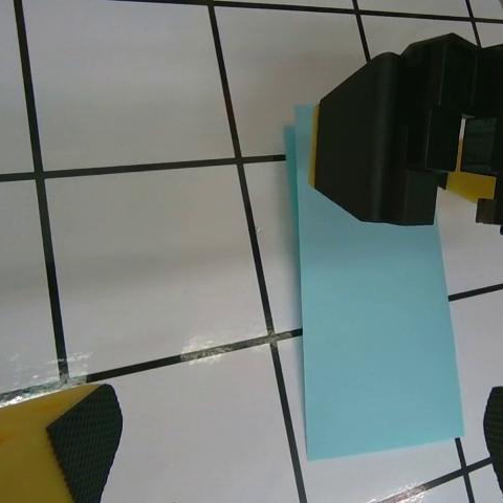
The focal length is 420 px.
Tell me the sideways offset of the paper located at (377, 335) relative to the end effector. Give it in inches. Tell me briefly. Should be 1.8 inches right.
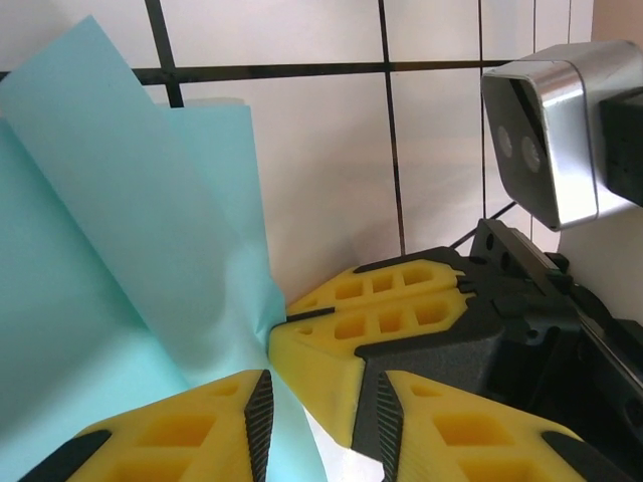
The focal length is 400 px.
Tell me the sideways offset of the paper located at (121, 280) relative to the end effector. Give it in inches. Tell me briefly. Should be 2.0 inches left.
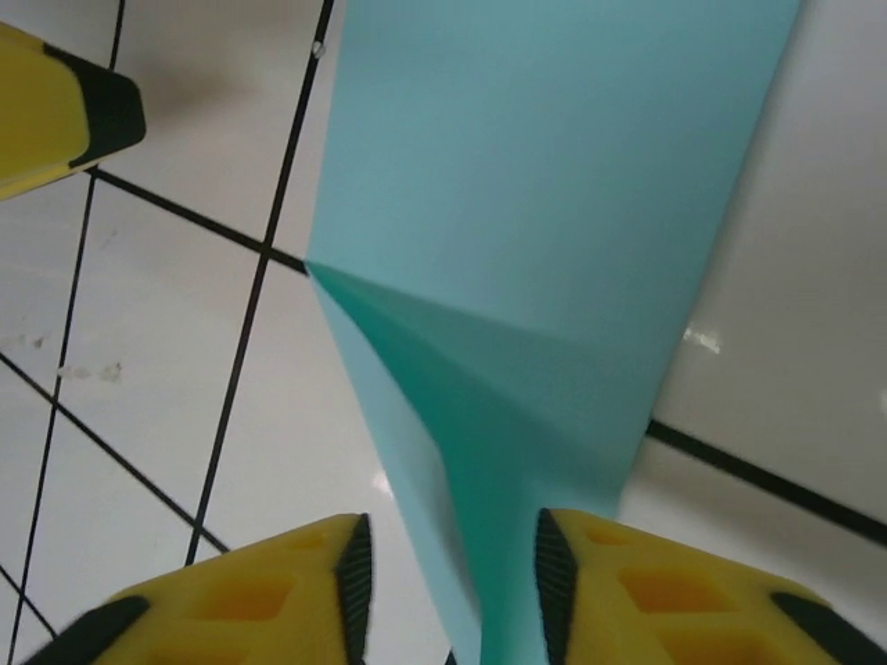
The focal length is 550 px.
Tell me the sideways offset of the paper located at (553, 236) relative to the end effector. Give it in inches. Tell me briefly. Should be 0.9 inches right.
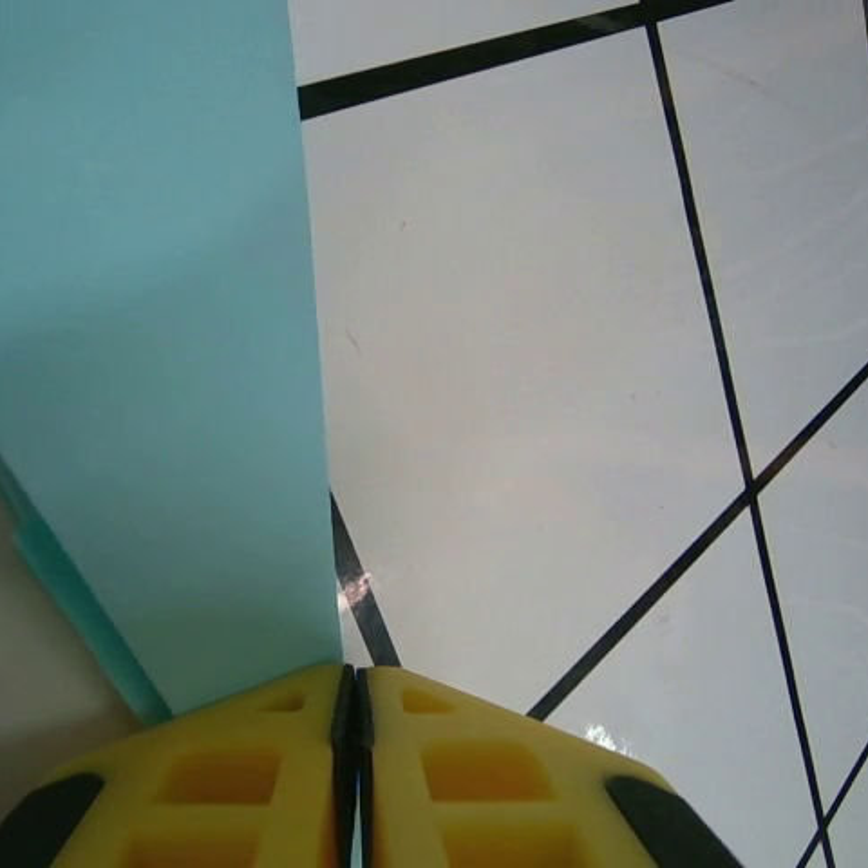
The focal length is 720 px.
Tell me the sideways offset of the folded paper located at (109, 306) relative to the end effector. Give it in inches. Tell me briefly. Should be 1.0 inches left.
